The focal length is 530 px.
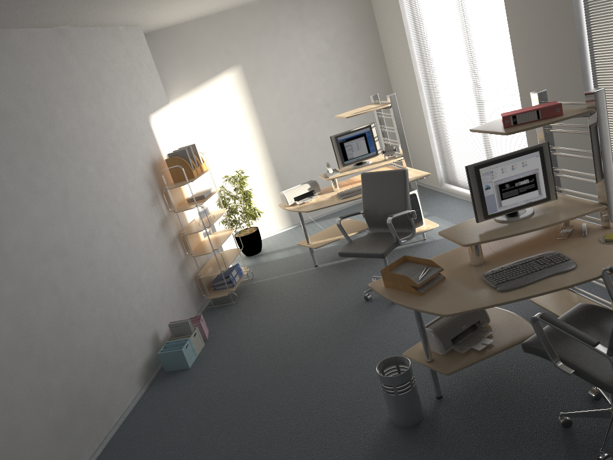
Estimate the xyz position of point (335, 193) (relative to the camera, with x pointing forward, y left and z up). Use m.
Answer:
(5.77, -0.32, 0.39)

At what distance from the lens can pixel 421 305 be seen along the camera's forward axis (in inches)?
118

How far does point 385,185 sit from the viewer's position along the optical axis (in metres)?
4.77

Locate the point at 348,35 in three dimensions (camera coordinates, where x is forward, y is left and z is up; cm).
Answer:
(717, -57, 263)

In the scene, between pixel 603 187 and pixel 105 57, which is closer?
pixel 603 187

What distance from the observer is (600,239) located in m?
3.10

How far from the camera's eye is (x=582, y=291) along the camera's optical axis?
3.70m

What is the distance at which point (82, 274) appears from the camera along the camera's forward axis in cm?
409

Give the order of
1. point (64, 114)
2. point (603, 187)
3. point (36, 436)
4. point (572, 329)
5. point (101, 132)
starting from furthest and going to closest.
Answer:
1. point (101, 132)
2. point (64, 114)
3. point (36, 436)
4. point (603, 187)
5. point (572, 329)

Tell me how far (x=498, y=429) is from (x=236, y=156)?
5106 mm

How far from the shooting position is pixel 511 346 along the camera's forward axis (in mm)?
3161

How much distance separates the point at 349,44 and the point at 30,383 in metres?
5.68

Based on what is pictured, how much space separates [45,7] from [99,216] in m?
1.63

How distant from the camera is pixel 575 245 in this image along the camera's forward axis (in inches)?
123

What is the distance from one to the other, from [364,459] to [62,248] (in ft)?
8.56

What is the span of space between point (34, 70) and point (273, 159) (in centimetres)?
363

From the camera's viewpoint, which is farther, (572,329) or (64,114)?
(64,114)

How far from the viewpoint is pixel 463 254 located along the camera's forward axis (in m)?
3.45

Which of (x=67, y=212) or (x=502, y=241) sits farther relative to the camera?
(x=67, y=212)

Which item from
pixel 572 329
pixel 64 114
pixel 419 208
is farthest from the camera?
pixel 419 208

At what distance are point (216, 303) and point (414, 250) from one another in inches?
87.2

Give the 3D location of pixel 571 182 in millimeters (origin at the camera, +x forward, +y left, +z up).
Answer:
(4665, -2328, 413)

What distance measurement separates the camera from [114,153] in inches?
190
